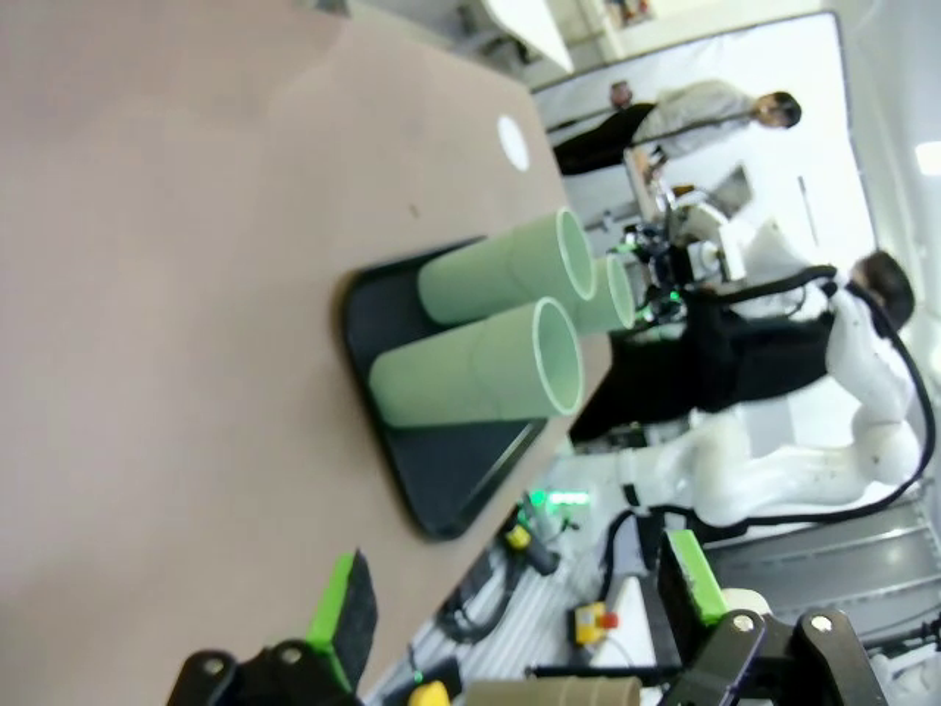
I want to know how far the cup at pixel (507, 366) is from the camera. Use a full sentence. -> Measured from the camera, the cup at pixel (507, 366) is 0.367 metres away.
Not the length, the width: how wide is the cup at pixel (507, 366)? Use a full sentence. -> The width of the cup at pixel (507, 366) is 0.072 metres.
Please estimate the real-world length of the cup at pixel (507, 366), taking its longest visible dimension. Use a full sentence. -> Physically, the cup at pixel (507, 366) is about 0.169 metres in length.
